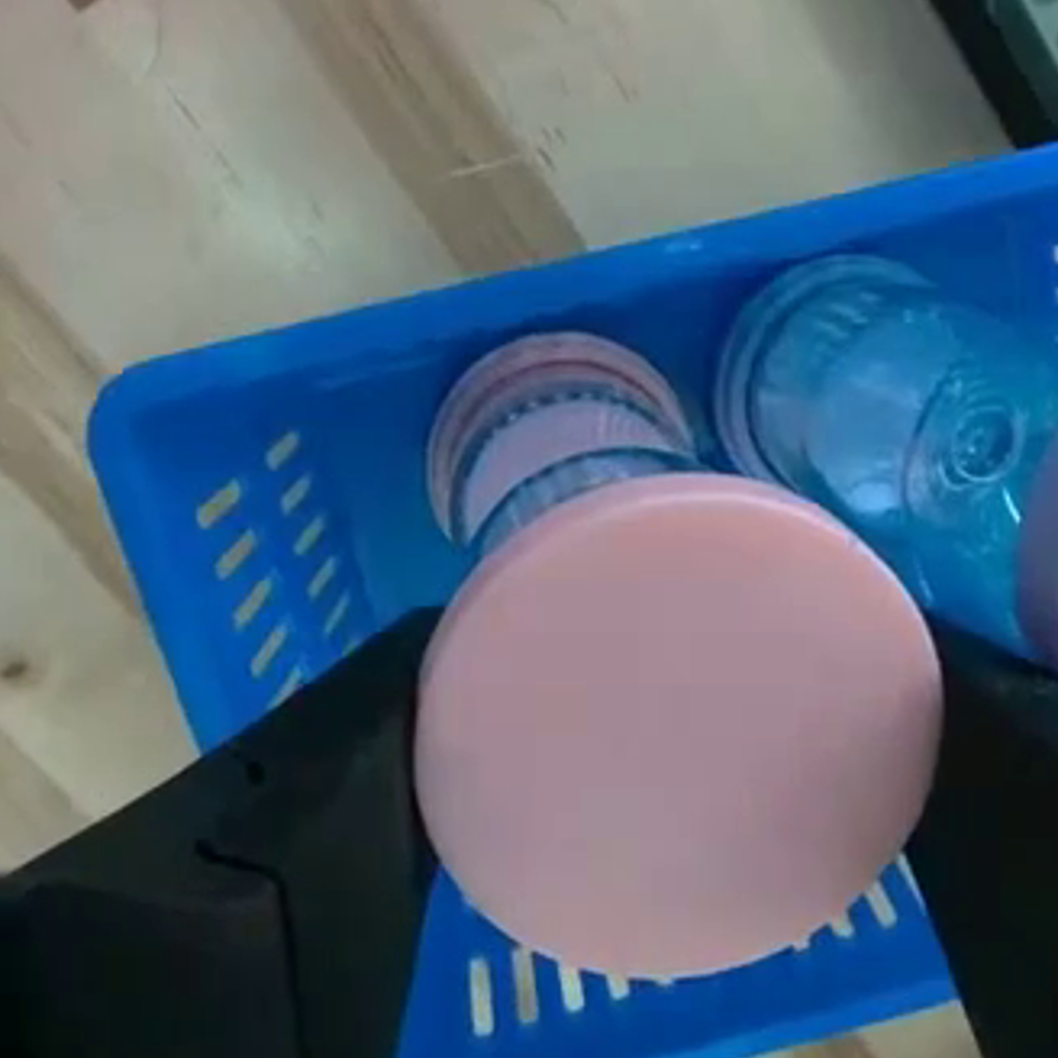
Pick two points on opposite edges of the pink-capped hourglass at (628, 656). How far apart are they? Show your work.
Real size ≈ 4.2 cm
Edge pixels: (430, 647), (936, 672)
Size in the image = √((936 - 430)² + (672 - 647)²) = 507 px
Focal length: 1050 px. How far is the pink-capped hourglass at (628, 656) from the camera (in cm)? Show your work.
Depth = focal length · real size / size in the image = 1050 · 4.2 / 507 = 8.7 cm
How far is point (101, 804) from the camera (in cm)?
19.0
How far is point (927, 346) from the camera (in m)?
0.146
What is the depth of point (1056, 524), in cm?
8.4
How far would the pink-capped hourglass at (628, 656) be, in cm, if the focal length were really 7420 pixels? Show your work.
Depth = focal length · real size / size in the image = 7420 · 4.2 / 507 = 61.5 cm
